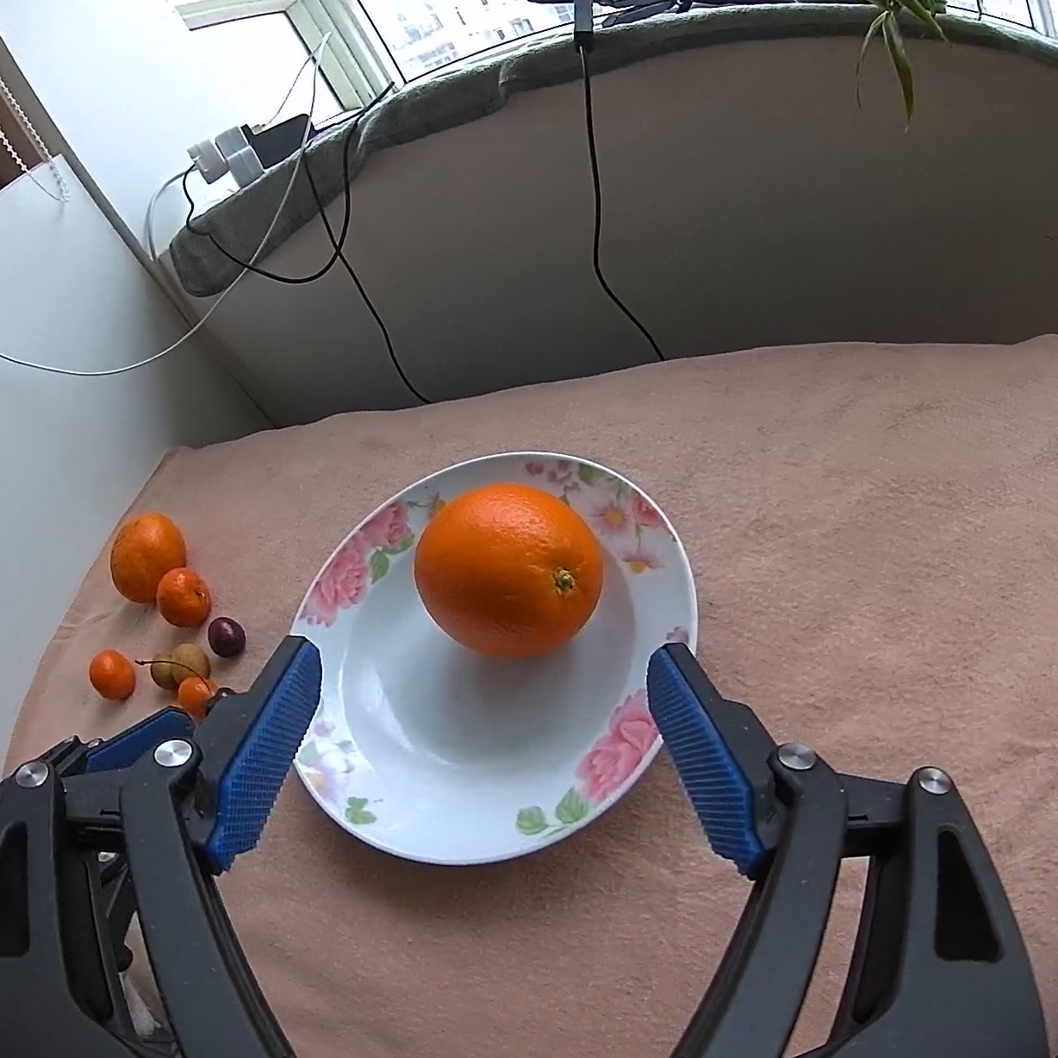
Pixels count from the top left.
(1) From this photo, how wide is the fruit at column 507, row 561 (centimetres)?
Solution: The width of the fruit at column 507, row 561 is 6.3 centimetres.
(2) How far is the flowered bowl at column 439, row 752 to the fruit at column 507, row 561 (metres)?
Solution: Straight-line distance, the flowered bowl at column 439, row 752 to the fruit at column 507, row 561: 0.091 metres.
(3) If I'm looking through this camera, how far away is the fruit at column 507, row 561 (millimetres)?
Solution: The distance between the lens and the fruit at column 507, row 561 is 166 millimetres.
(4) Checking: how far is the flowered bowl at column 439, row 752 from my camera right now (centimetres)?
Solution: Relative to the camera, the flowered bowl at column 439, row 752 sits at a depth of 19.8 centimetres.
